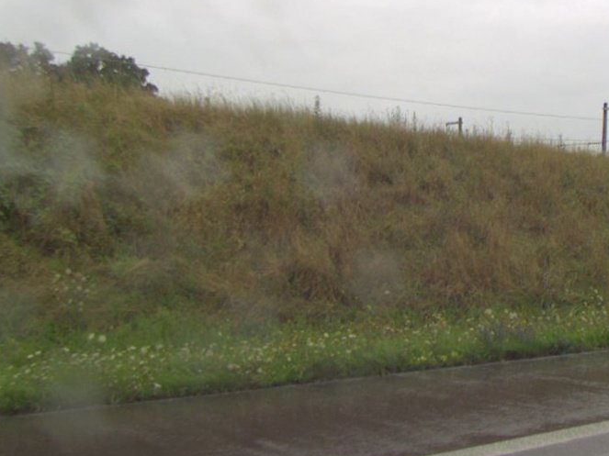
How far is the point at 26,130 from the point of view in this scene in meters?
15.9

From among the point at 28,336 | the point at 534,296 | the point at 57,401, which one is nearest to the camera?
the point at 57,401

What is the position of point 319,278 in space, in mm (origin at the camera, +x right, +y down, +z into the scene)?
(271, 799, 14885)

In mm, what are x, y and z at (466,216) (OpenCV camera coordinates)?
(3445, -219, 19115)

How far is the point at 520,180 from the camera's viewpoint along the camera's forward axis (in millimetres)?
22737

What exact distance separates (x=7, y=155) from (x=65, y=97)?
10.7ft

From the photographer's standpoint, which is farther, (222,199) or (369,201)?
(369,201)

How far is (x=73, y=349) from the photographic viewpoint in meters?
11.5

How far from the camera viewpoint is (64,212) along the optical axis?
14.1m

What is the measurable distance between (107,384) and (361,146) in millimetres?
12203

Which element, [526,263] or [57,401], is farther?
[526,263]

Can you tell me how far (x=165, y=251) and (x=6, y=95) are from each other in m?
4.22

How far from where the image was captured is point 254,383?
9840 millimetres

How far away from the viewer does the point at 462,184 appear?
21.1 meters

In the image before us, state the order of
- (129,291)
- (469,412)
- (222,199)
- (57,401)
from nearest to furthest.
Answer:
(57,401) → (129,291) → (222,199) → (469,412)

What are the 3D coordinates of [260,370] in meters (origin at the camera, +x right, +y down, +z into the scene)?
(-0.45, 1.47, 9.79)

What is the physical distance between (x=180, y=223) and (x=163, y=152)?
2028 millimetres

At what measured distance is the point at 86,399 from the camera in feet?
29.0

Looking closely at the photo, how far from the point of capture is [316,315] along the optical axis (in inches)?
566

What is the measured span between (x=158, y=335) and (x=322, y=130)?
925 centimetres

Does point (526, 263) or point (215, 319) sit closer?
point (215, 319)

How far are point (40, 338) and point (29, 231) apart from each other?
235 centimetres

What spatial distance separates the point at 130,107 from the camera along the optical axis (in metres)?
17.9
